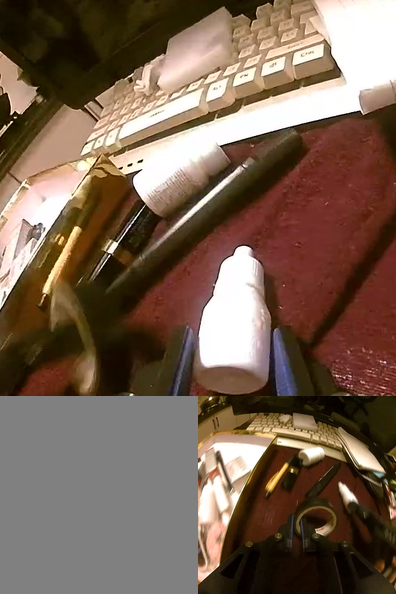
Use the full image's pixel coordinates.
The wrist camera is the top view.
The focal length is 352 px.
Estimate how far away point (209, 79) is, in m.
0.250
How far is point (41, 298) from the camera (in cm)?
22.9
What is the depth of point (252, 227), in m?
0.174
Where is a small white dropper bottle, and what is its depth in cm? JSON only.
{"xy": [233, 330], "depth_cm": 11.3}
